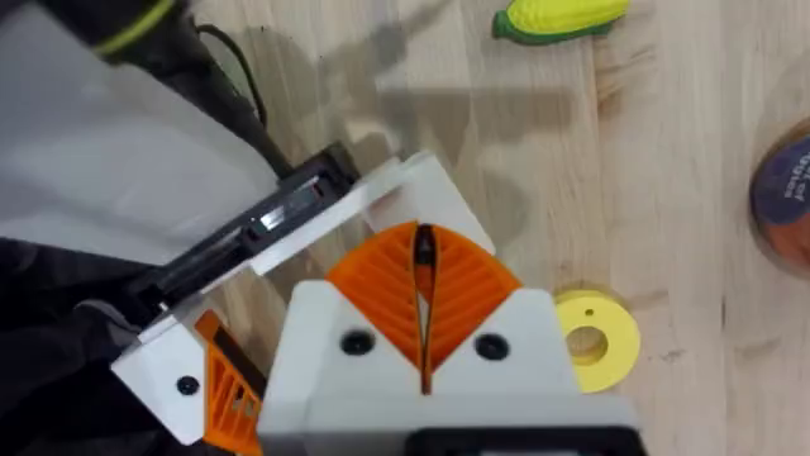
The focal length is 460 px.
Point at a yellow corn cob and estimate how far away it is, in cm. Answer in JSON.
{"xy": [556, 19], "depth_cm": 30.7}
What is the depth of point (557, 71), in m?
0.35
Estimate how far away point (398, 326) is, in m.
0.15
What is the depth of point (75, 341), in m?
1.11
